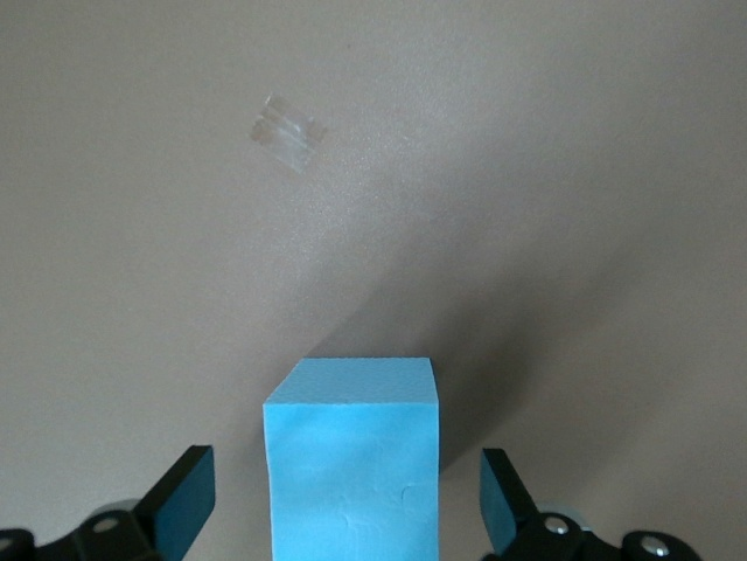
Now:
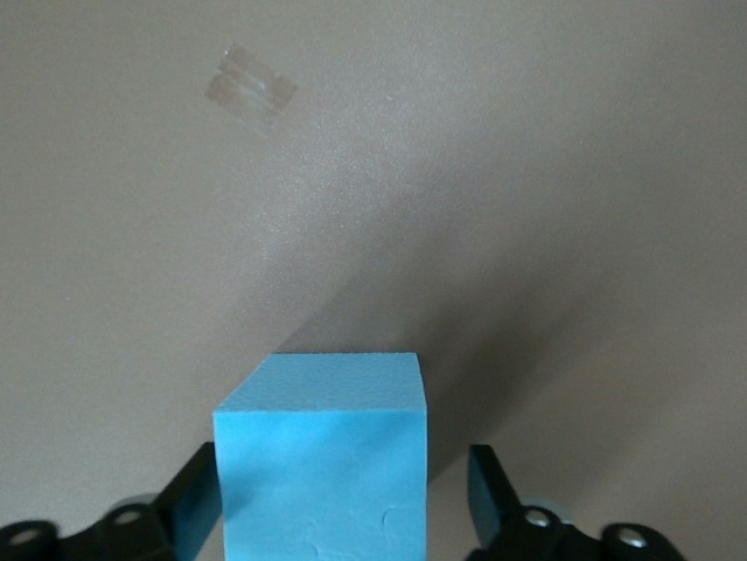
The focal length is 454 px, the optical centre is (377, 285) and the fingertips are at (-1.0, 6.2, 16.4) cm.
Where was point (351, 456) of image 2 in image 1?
[376, 441]
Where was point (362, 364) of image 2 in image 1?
[383, 366]
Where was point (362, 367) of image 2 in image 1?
[383, 369]
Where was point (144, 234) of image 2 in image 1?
[195, 254]
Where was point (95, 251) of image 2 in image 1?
[152, 269]
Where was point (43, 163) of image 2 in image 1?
[111, 194]
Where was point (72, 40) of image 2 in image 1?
[139, 92]
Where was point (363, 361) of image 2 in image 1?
[383, 364]
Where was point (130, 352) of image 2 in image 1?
[181, 356]
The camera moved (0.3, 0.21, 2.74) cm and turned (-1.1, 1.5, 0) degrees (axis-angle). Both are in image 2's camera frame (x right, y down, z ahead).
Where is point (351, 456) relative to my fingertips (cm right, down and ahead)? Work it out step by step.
Same point in image 1: (376, 441)
Lens distortion: small
With the camera's turn undone = (376, 441) rotated by (1.1, -1.5, 0) degrees = (364, 431)
Disparity in y = 431 - 456 = -25 px
Pixels from centre = 431 - 285 = 146 px
Depth = (focal length · move down - pixels from centre · move ahead) / disparity = (454 · 0.21 - 146 · 2.74) / (-25) = (95.34 - 400.04) / (-25) = -304.7 / (-25) = 12.2 cm
Right of the camera = (x - centre x) · depth / focal length = (351 - 377) · 12.2 / 454 = -0.7 cm
Down from the camera = (y - centre y) · depth / focal length = (456 - 285) · 12.2 / 454 = 4.6 cm
Offset = (right, down, depth) - fingertips = (-0.7, 4.6, 12.2) - (-1.0, 6.2, 16.4) = (0.3, -1.6, -4.2) cm
Between the fingers? no
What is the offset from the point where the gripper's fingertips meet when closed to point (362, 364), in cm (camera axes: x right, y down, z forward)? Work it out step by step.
Same point in image 1: (383, 366)
Lens distortion: small
With the camera's turn undone = (383, 366) rotated by (1.1, -1.5, 0) degrees = (371, 357)
Disparity in x = 371 - 362 = 9 px, too small to triangulate
Depth by eye ≈ 16.7 cm
Right of the camera = (x - centre x) · depth / focal length = (362 - 377) · 16.7 / 454 = -0.6 cm
Down from the camera = (y - centre y) · depth / focal length = (364 - 285) · 16.7 / 454 = 2.9 cm
Offset = (right, down, depth) - fingertips = (-0.6, 2.9, 16.7) - (-1.0, 6.2, 16.4) = (0.4, -3.3, 0.3) cm
Between the fingers? no
